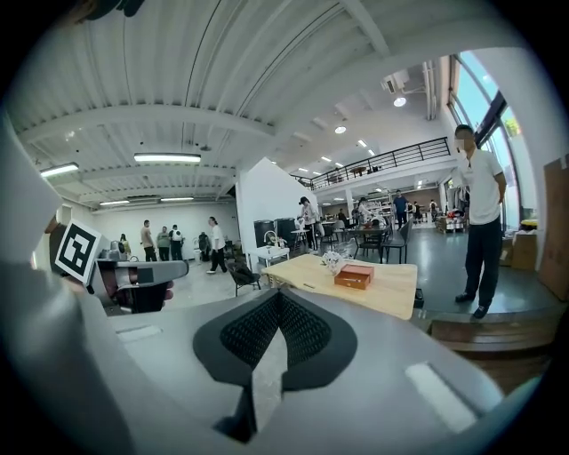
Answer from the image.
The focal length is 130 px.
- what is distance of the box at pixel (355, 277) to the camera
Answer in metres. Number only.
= 0.91
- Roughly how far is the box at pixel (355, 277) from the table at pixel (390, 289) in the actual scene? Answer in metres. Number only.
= 0.27
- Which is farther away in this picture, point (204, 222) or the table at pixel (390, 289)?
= point (204, 222)
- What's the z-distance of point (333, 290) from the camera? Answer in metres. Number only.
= 0.85
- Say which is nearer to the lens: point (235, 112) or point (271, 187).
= point (235, 112)
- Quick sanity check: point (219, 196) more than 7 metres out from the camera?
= no
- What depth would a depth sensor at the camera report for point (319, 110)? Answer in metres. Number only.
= 1.37
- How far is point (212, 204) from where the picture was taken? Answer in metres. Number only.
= 5.15
